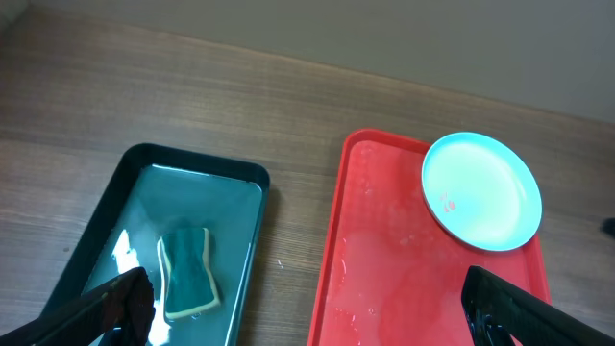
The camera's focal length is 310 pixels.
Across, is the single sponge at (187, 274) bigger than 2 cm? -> Yes.
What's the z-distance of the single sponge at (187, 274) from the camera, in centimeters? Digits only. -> 33.6
